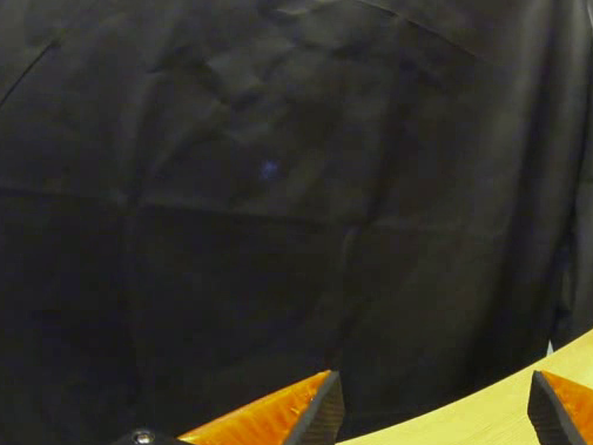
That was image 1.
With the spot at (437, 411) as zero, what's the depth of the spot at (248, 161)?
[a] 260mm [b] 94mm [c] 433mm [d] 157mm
b
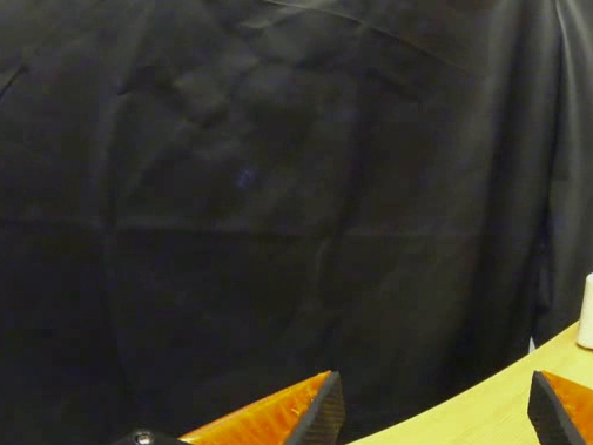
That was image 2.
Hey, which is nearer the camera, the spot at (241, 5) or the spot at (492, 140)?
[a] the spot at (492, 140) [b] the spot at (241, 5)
b
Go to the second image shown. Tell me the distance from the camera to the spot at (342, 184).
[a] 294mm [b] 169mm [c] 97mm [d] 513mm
d
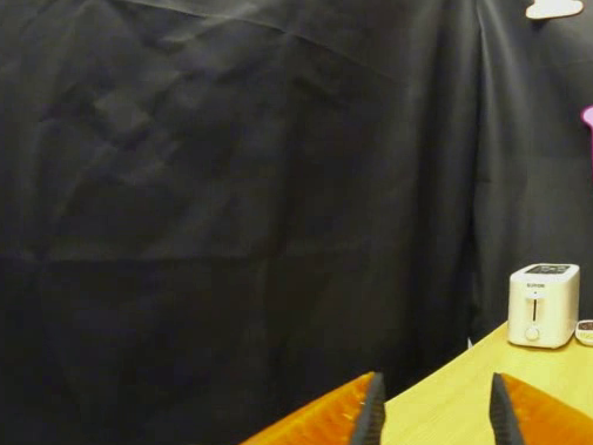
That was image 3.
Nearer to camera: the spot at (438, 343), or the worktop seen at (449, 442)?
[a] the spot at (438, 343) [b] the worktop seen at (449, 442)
b
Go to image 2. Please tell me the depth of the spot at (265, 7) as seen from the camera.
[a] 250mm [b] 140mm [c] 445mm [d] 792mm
c
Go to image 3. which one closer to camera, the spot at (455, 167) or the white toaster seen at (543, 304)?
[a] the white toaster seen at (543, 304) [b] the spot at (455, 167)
a
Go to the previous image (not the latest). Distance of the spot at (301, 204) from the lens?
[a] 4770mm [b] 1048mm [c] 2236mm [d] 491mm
d
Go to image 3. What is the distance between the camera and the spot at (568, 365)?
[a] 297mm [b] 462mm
b
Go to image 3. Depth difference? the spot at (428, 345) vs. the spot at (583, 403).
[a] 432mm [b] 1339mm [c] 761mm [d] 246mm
a
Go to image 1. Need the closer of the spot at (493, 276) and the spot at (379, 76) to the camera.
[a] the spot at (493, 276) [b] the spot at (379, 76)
b
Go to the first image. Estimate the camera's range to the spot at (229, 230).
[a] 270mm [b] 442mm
b
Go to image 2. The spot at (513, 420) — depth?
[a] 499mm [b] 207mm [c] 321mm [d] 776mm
c
